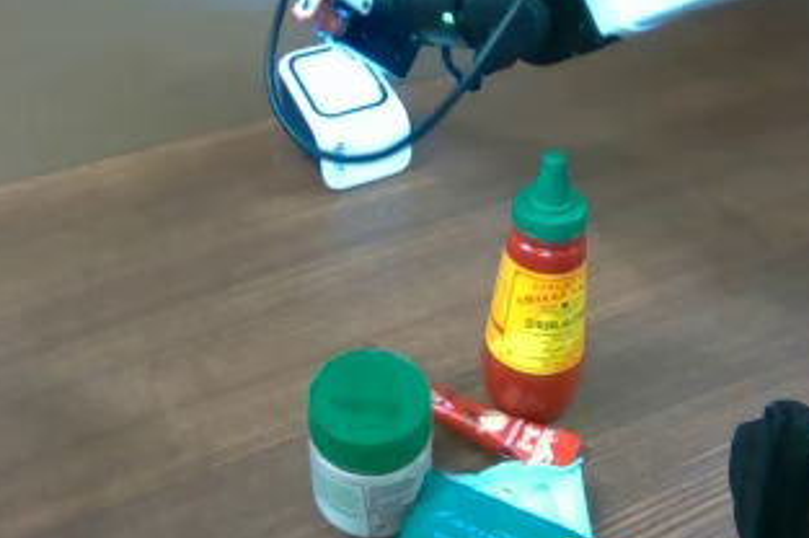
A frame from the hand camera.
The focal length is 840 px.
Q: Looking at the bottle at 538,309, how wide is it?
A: 0.049 m.
